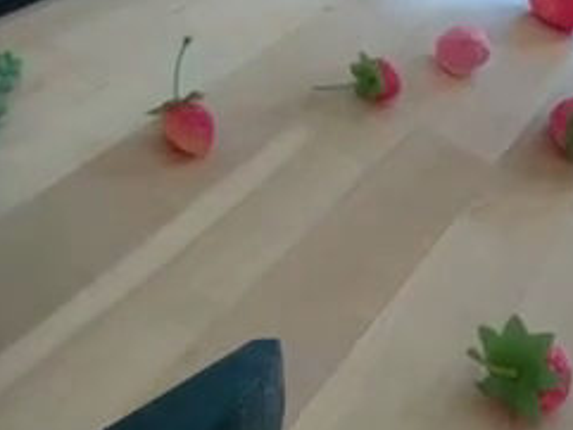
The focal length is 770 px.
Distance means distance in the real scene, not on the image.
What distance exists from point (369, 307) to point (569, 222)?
137 millimetres

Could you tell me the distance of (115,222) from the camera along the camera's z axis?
32.9 centimetres

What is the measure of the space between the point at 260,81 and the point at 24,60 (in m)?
0.114

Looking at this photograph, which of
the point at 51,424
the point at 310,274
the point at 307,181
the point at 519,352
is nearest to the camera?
the point at 51,424

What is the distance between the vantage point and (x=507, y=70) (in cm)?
48.3

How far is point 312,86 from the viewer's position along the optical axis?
425 mm

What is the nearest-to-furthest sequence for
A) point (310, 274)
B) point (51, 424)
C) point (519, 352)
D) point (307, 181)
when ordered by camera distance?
point (51, 424) < point (519, 352) < point (310, 274) < point (307, 181)

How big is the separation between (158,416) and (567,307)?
302mm

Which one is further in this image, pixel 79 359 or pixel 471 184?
pixel 471 184

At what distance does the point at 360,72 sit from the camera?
421mm

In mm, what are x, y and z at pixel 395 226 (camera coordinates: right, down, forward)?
(53, 6, 361)

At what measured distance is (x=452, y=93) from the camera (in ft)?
1.476

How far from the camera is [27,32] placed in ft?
1.321

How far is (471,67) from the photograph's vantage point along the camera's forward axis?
18.16 inches

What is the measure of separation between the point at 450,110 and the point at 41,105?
0.710 feet

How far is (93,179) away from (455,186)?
17.5 centimetres

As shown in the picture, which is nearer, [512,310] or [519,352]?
[519,352]

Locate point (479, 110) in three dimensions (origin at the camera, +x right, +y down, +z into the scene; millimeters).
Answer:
(114, -61, 443)

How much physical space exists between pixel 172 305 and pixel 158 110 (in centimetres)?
10.9

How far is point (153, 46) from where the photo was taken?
1.367ft

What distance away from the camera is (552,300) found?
348mm

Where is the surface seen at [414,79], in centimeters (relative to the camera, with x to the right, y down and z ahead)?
(7.7, -8.0, 45.1)

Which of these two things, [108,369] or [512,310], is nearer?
[108,369]
